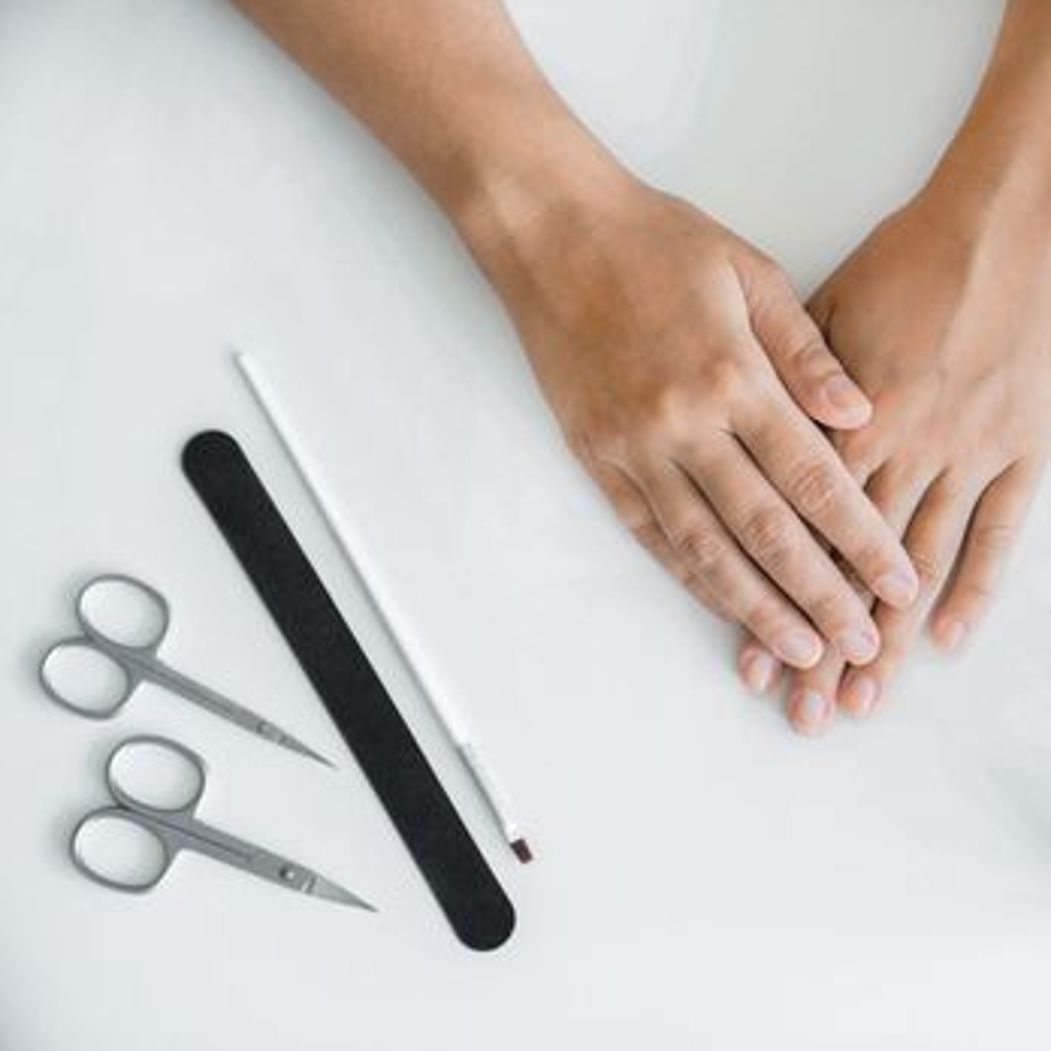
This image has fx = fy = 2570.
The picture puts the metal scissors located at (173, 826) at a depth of 30.0 inches.
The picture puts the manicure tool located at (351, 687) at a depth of 30.3 inches.
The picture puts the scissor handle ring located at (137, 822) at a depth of 30.1 inches.
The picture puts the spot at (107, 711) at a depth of 30.2 inches.
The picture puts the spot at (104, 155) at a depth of 31.7 inches.
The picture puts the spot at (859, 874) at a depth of 29.6 inches.
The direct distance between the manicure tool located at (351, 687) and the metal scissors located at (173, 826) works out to 2.6 inches.
